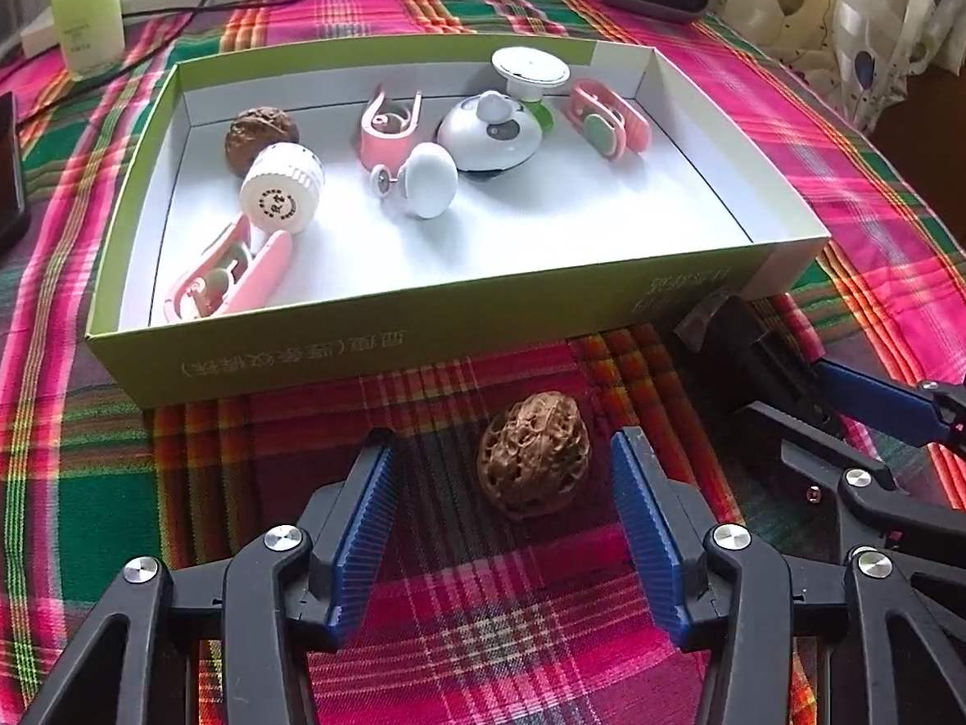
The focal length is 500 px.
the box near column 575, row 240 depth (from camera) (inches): 7.3
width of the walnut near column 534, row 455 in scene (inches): 1.1
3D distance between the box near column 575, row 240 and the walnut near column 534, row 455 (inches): 3.9
